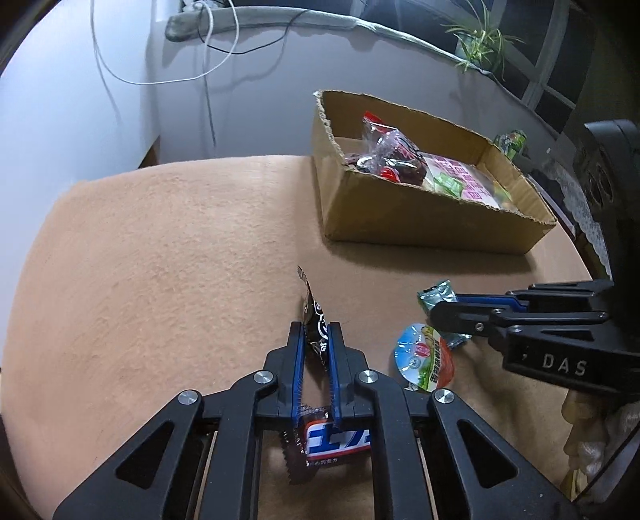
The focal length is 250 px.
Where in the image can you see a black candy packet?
(309, 298)

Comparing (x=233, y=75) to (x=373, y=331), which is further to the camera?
(x=233, y=75)

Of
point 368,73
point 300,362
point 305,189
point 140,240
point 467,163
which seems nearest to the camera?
point 300,362

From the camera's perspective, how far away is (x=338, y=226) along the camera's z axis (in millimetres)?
159

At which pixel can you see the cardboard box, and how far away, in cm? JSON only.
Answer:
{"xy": [420, 216], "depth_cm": 14.7}

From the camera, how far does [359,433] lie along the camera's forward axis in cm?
8.9

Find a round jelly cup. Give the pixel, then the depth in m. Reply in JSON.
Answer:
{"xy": [424, 360], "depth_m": 0.115}

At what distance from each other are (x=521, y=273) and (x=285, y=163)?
0.279 meters

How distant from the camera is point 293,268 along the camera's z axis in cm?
15.7

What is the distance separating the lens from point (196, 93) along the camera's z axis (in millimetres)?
434

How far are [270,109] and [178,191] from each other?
0.474 m

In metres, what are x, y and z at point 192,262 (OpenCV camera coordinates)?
(-0.080, -0.002, 0.146)

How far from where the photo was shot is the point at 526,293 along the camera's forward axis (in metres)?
0.121

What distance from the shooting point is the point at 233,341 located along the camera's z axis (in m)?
0.123

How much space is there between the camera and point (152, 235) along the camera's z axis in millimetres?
152

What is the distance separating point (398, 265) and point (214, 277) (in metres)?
0.127

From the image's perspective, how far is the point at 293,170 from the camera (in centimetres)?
21.9

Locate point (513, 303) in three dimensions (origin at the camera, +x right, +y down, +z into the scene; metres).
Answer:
(0.126, 0.024, 0.118)

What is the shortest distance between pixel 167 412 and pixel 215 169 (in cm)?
20.7

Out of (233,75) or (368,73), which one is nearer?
(233,75)

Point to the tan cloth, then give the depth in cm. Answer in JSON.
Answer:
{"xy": [160, 260], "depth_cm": 14.2}
